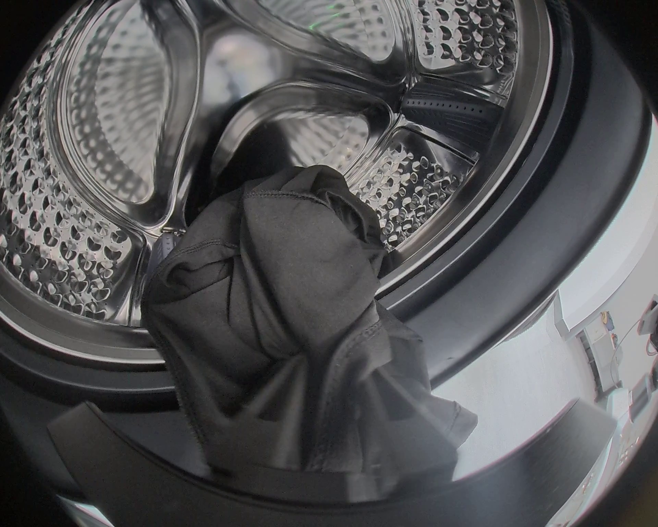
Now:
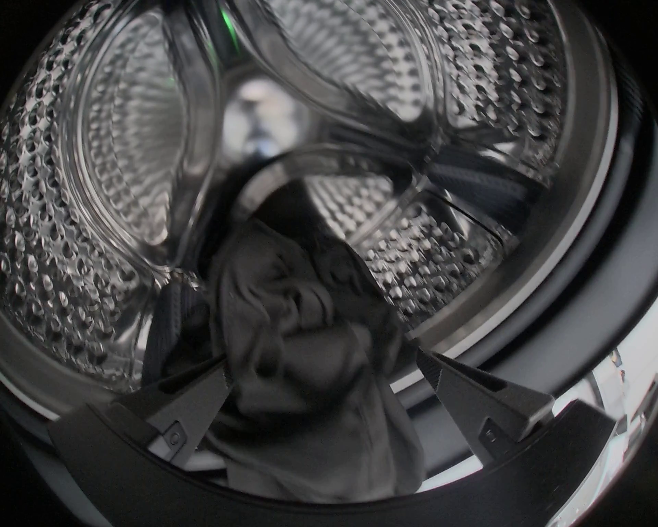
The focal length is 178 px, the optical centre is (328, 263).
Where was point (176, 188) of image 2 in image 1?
[160, 145]
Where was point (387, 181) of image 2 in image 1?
[364, 122]
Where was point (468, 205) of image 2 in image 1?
[443, 136]
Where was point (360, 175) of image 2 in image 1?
[336, 115]
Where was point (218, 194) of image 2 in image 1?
[202, 142]
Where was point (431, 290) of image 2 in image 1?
[414, 217]
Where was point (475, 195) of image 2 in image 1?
[449, 125]
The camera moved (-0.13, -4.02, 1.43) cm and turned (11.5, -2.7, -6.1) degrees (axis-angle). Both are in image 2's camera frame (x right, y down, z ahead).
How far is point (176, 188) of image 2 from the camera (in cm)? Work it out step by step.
Match in image 1: (160, 145)
Lens distortion: too large to triangulate
Estimated depth ~ 14.0 cm
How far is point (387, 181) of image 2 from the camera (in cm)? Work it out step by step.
Match in image 1: (364, 122)
Lens distortion: too large to triangulate
Estimated depth ~ 26.0 cm
